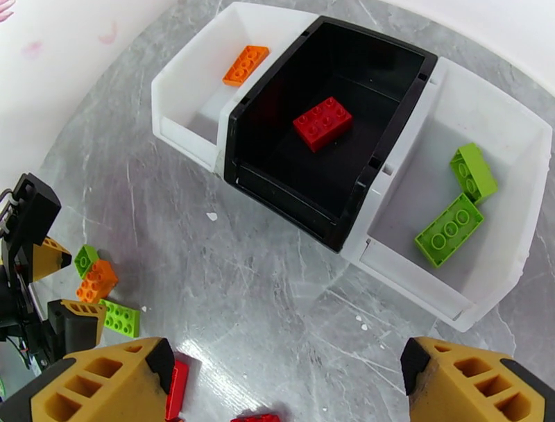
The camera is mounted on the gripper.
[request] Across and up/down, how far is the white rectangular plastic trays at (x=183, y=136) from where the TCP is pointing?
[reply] 10.3 centimeters to the left / 2.7 centimeters up
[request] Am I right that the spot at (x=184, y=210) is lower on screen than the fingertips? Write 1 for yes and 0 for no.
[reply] 0
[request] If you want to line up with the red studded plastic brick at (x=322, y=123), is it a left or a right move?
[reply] right
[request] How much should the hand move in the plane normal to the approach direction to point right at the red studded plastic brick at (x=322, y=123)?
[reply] 3.2 centimeters to the right / 3.8 centimeters up
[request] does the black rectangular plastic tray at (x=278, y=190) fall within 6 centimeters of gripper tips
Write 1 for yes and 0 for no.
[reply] 0
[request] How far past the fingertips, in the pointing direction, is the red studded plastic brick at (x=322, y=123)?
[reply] 20.7 centimeters
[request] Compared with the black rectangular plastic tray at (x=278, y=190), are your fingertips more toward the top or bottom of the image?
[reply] bottom
